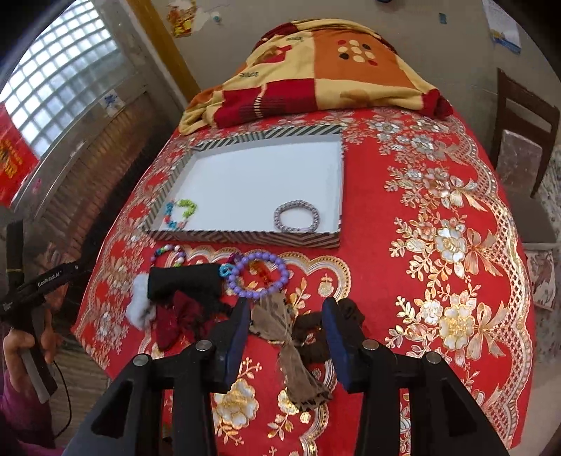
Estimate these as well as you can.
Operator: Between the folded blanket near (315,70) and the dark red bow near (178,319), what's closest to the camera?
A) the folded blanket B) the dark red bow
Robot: B
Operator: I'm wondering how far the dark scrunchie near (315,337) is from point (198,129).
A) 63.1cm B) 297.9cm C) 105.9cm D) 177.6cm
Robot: A
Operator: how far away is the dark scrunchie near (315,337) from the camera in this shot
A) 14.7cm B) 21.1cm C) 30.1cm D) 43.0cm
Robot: B
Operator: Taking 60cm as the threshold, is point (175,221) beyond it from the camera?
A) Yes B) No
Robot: B
